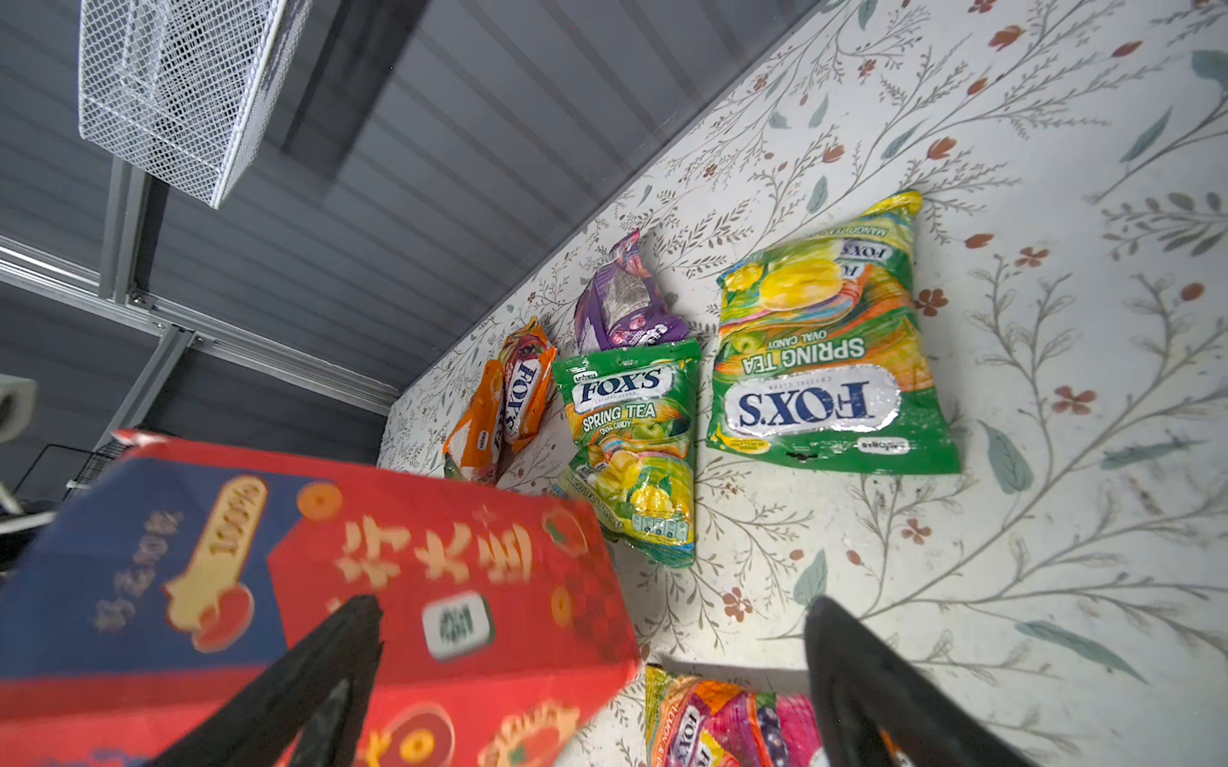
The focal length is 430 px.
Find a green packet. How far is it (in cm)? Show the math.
Location: (629, 390)
Opposite edges: (621, 539), (627, 348)
Size in the image = √((627 − 621)² + (539 − 348)²) = 191 px
Real size ≈ 14.6 cm
Depth = focal length × real size ÷ size in the image = 430 × 14.6 ÷ 191 = 32.9 cm
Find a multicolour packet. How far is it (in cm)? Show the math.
Location: (825, 395)
Opposite edges: (803, 240), (836, 469)
Size in the image = √((836 − 803)² + (469 − 240)²) = 231 px
Real size ≈ 14.0 cm
Depth = focal length × real size ÷ size in the image = 430 × 14.0 ÷ 231 = 26.1 cm
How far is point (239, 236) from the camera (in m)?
0.64
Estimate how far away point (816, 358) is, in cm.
25.6
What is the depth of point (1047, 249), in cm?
22.3
